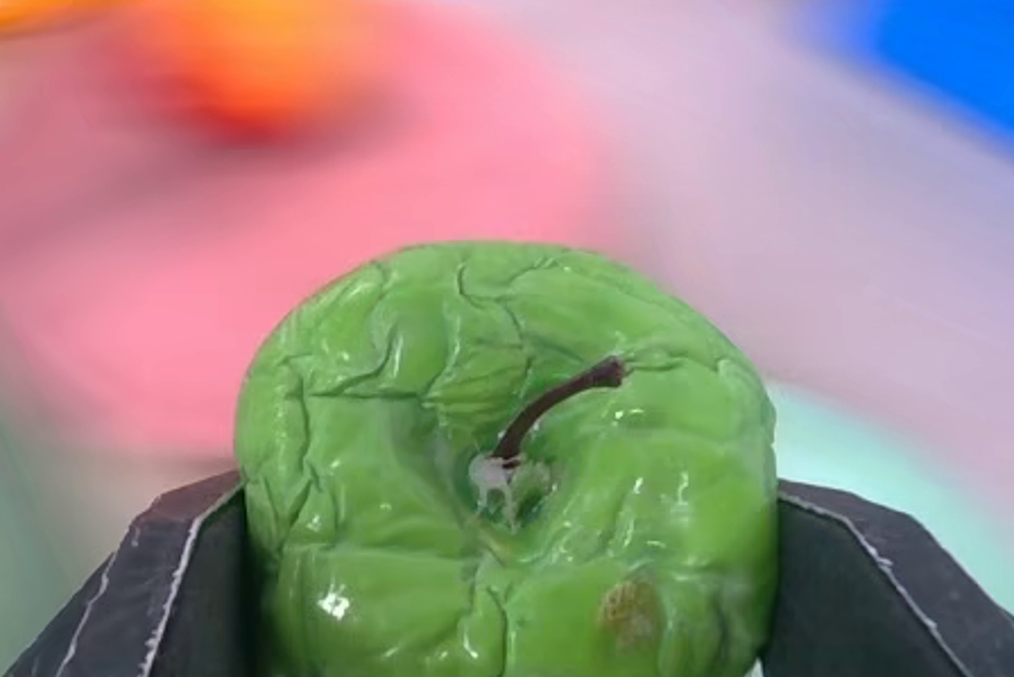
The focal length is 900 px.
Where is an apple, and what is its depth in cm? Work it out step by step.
Position in the image: (508, 460)
Edges: (252, 543), (775, 543)
Size in pixels = 775 - 252 = 523 px
Actual size ≈ 5.0 cm
Depth = focal length * actual size / size in pixels = 900 * 5.0 / 523 = 8.6 cm
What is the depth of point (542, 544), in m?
0.082
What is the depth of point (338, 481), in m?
0.084
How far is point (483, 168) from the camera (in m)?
0.292
